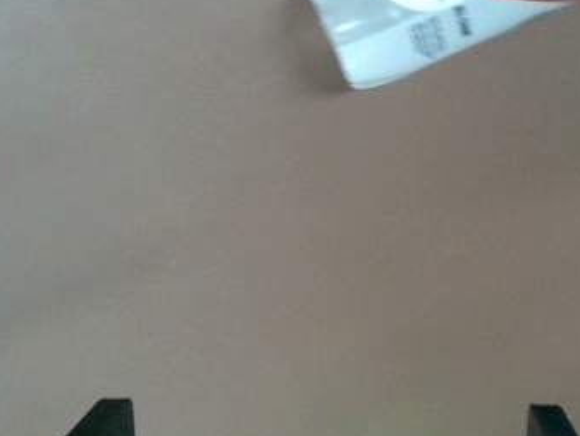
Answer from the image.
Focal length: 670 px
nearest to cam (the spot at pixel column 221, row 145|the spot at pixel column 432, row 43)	the spot at pixel column 432, row 43
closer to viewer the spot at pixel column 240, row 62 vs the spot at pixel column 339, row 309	the spot at pixel column 240, row 62
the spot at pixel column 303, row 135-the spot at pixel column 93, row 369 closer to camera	the spot at pixel column 303, row 135
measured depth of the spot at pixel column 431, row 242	50.8cm
